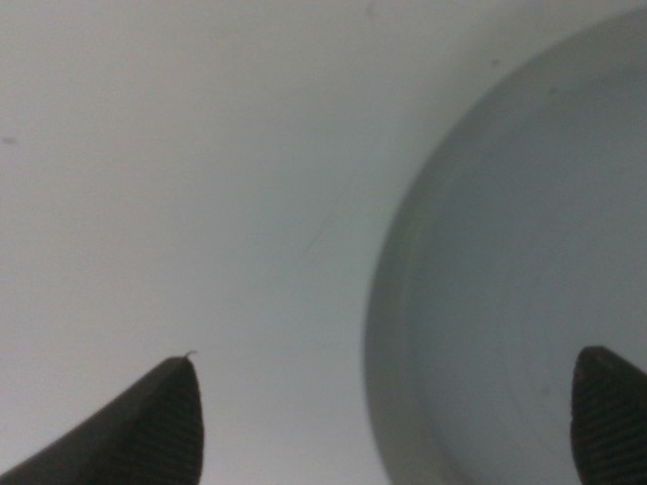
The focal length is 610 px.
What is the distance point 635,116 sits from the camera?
158mm

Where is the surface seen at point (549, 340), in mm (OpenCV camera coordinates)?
(65, 28, 172)

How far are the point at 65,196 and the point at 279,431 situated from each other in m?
0.092

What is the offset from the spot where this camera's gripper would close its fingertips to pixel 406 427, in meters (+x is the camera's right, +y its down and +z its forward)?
(0.011, 0.025, 0.060)

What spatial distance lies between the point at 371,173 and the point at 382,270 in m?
0.028

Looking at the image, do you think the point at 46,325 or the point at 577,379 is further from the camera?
the point at 46,325

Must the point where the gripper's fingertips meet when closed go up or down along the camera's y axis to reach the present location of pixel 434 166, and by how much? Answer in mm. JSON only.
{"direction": "up", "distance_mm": 50}

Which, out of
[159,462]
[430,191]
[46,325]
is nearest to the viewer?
[159,462]

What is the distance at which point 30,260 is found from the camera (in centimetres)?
18.2

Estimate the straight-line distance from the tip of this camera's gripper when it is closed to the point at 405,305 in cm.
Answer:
5.8

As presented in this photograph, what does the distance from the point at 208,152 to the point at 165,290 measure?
0.042 meters

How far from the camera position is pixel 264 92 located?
16.8 cm

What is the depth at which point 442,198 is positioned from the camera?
16.4cm

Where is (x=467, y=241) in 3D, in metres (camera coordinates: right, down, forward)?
(0.040, 0.000, 0.168)

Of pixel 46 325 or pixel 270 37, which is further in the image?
pixel 46 325

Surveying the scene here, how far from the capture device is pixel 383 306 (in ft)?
0.570

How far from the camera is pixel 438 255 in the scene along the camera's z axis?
6.68 inches

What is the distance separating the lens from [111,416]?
0.310 ft

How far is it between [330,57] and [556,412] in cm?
12.1

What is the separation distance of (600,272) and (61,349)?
0.158m

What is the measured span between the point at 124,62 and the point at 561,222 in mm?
126

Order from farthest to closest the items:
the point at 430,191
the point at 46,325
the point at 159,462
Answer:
the point at 46,325
the point at 430,191
the point at 159,462

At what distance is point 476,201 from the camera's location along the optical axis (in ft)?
0.541

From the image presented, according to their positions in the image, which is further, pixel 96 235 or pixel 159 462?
pixel 96 235

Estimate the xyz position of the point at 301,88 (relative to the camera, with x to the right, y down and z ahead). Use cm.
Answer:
(-0.6, -4.2, 16.7)

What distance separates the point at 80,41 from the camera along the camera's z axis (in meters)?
0.169

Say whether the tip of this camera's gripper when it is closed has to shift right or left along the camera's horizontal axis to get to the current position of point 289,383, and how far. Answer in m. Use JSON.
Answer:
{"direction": "left", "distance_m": 0.023}
